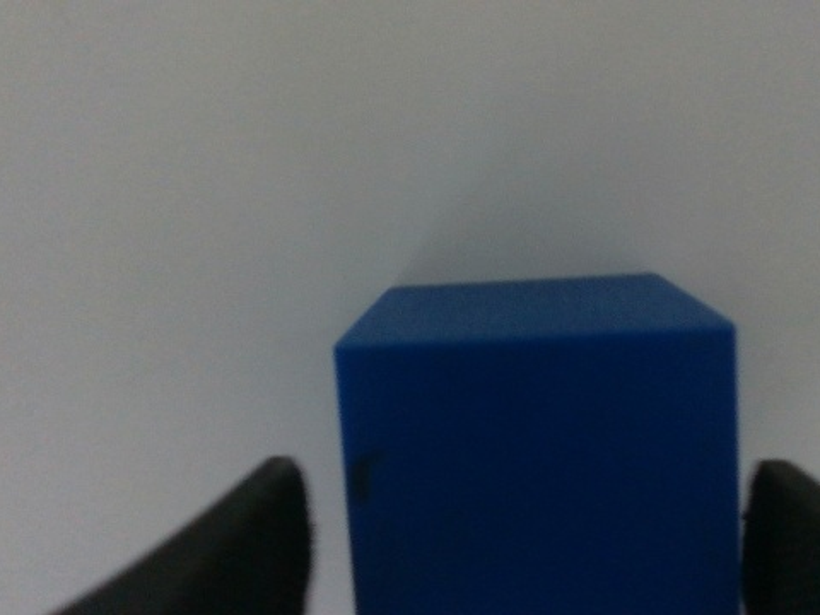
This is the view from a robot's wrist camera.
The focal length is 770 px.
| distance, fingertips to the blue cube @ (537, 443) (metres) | 0.016 |
